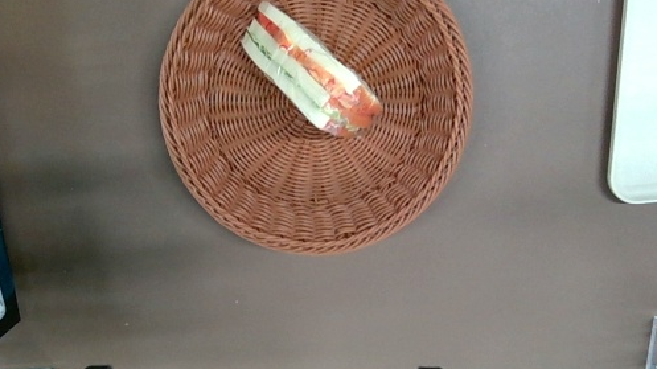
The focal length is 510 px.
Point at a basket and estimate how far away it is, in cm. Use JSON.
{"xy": [294, 187], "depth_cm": 54.6}
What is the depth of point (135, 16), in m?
0.508
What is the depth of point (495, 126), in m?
0.543
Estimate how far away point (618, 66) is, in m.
0.525
